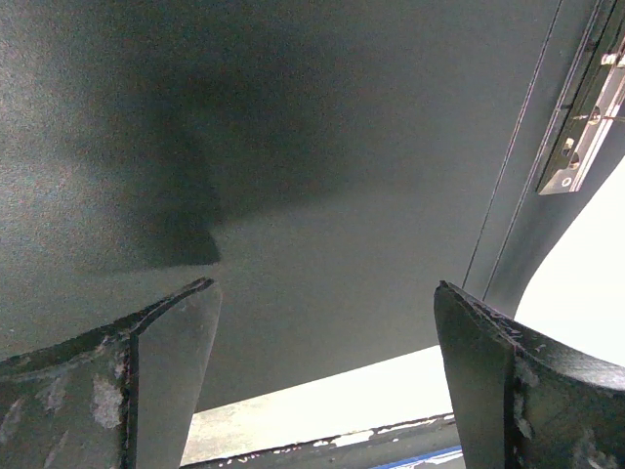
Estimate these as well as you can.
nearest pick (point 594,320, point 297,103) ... point 297,103
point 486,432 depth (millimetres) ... 93
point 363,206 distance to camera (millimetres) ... 173
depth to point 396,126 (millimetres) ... 154
